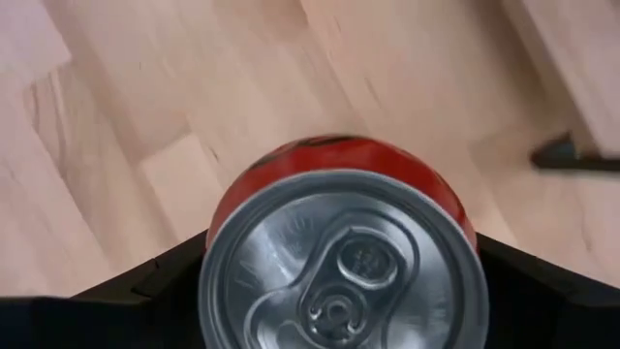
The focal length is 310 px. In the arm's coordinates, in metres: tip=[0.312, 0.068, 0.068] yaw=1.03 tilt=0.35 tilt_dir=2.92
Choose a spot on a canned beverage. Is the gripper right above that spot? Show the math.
Canned beverage: pixel (341, 266)
Going straight down, the gripper lands at: (338, 230)
Error right in the picture ≈ 0.001 m
Error up in the picture ≈ 0.001 m
Picture right, in the arm's axes = (cos(yaw), sin(yaw)) = (cos(1.03), sin(1.03)) = (0.515, 0.857)
Picture up, in the arm's axes = (-sin(yaw), cos(yaw)) = (-0.857, 0.515)
Move = error right × picture right + error up × picture up = 0.001 × (0.515, 0.857) + 0.001 × (-0.857, 0.515) = (0.000, 0.001) m
Goal = tip + move = (0.312, 0.068) + (0.000, 0.001) = (0.312, 0.069) m
Distance to move = √(0.000² + 0.001²) = 0.001 m
Lined up (within 0.02 m)? 0.001 < 0.02, so yes
